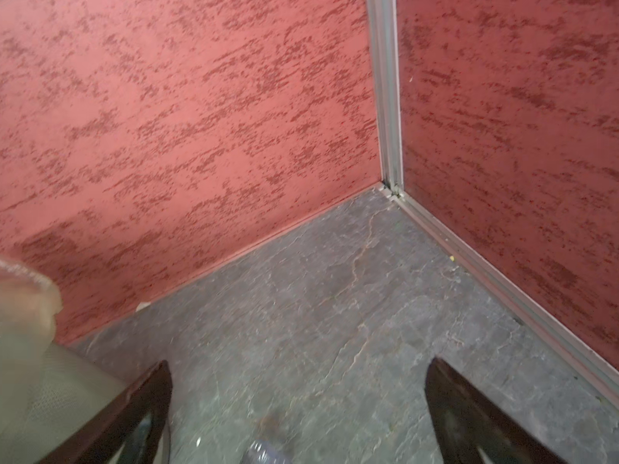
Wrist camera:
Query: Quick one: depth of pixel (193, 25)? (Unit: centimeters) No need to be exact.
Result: 33 centimeters from the camera.
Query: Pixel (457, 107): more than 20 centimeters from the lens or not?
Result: yes
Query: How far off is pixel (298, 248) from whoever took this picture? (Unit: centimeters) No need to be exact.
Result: Its depth is about 54 centimeters.
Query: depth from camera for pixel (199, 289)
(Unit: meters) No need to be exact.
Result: Somewhere near 0.54 meters.
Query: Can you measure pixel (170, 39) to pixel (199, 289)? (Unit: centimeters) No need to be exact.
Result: 41 centimeters or so.
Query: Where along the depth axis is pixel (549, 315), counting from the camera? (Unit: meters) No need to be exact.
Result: Looks like 0.39 meters.
